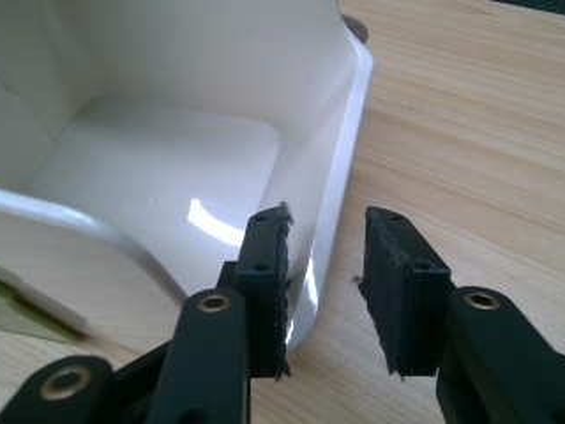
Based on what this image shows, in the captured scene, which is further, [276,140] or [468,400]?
[276,140]

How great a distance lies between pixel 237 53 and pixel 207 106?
4.2 centimetres

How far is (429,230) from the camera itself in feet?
0.569

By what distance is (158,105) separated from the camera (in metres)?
0.228

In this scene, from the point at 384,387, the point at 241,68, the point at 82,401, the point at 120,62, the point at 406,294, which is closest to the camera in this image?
the point at 82,401

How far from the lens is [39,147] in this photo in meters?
0.208

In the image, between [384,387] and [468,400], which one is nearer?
[468,400]

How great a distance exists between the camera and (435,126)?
0.210 meters

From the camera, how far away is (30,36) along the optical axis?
0.196m

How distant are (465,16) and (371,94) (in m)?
0.110

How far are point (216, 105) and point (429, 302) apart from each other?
0.175m

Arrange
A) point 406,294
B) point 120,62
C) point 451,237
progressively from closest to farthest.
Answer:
point 406,294 → point 451,237 → point 120,62

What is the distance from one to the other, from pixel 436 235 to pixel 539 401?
0.131 meters

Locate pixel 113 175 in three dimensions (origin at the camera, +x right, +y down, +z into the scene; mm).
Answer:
(-89, -19, 204)

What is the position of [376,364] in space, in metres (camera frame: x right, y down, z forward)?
(0.036, 0.058, 0.143)

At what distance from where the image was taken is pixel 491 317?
0.063 metres

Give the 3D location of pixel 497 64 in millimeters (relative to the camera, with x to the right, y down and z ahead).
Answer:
(135, -93, 236)

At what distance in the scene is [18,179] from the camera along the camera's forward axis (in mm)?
198

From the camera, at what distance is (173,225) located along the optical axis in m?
0.185

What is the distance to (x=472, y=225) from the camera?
0.173 metres

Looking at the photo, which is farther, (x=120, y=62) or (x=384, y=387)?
(x=120, y=62)

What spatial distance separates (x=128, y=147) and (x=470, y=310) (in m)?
0.196

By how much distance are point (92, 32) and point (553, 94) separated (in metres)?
0.260
